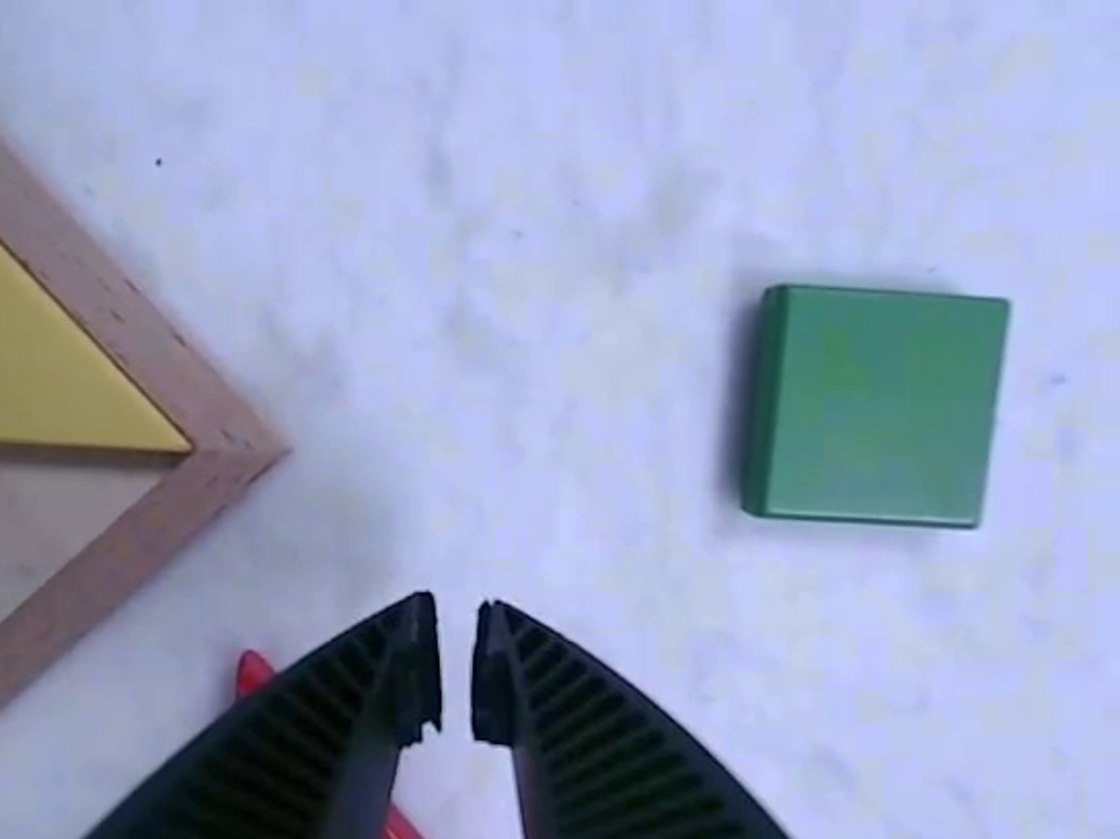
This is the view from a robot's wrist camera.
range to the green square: 13.8 cm
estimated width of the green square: 3.5 cm
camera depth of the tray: 14.3 cm
